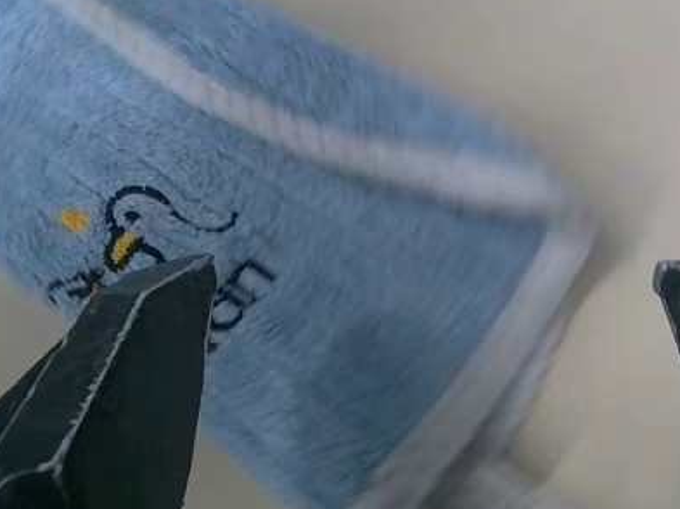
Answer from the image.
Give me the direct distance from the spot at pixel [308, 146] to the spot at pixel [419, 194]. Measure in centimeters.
approx. 2.9 centimeters
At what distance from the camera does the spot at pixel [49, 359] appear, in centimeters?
approx. 7.4 centimeters
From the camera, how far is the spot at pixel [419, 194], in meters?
approx. 0.154 meters
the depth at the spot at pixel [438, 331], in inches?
approx. 5.6 inches
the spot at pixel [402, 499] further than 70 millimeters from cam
yes
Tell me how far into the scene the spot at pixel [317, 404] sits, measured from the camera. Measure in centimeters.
approx. 13.9 centimeters
